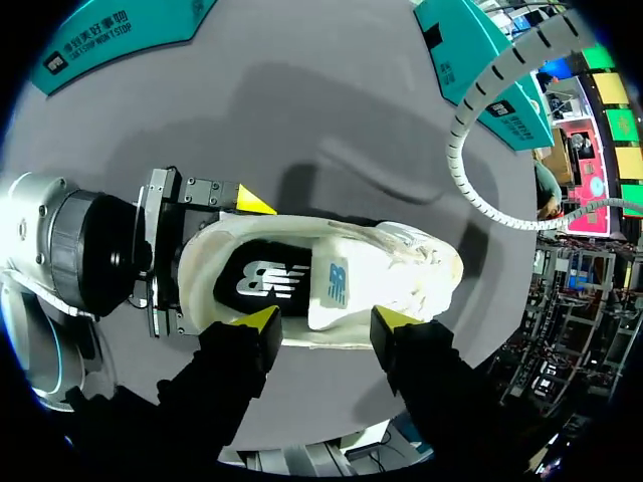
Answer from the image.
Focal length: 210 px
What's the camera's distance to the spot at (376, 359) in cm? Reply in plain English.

It's about 26 centimetres away.

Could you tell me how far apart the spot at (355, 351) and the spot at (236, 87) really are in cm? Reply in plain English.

Roughly 35 centimetres in a straight line.

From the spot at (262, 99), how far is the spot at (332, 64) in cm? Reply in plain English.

It's about 11 centimetres.

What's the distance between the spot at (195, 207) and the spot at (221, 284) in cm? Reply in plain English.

About 7 centimetres.

